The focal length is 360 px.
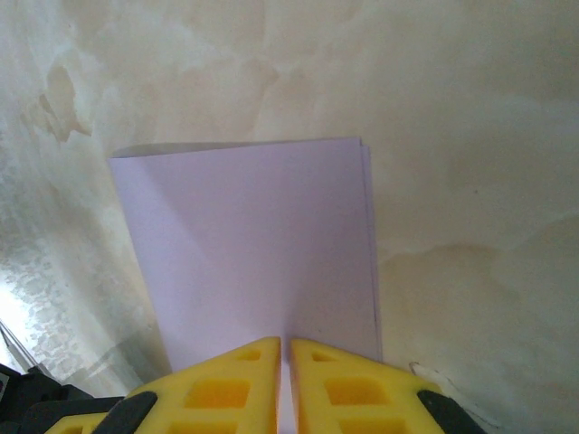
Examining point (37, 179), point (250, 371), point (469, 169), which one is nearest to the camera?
point (469, 169)

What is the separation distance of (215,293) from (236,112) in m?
0.055

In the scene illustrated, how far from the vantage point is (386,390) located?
67mm

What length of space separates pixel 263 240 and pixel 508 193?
52 millimetres

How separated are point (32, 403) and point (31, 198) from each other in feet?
0.380

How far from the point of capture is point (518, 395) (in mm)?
58

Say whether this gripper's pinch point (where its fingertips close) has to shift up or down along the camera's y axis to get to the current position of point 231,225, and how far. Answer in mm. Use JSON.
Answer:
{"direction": "up", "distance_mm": 34}

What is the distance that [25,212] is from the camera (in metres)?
0.234

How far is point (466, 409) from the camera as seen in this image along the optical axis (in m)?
0.065

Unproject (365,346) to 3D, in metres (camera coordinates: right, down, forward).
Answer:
(0.016, 0.027, 0.076)

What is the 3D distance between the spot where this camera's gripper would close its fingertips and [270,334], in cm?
0.8

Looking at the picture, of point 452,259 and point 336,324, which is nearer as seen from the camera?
point 452,259

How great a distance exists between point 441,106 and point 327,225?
3.0cm

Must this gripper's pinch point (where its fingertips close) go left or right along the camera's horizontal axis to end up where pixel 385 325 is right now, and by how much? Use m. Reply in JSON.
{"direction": "right", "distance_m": 0.018}

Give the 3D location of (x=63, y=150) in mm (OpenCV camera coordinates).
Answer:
(-98, -31, 153)

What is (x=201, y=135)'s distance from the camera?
0.291ft

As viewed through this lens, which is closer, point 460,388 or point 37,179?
point 460,388

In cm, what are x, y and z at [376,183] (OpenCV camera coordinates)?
(1.5, -0.6, 6.2)

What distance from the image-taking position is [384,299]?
0.069 metres

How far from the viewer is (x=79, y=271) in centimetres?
19.7

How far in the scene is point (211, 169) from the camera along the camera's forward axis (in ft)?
0.294

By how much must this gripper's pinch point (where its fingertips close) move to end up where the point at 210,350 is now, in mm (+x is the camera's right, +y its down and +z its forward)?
(-28, 9, 29)

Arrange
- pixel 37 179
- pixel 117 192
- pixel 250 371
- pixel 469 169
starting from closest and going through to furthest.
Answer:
pixel 469 169 < pixel 250 371 < pixel 117 192 < pixel 37 179

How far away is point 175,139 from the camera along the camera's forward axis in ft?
0.317

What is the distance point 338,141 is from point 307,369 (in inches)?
1.81

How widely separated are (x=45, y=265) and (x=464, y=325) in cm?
27.4

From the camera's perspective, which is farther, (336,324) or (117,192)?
(117,192)
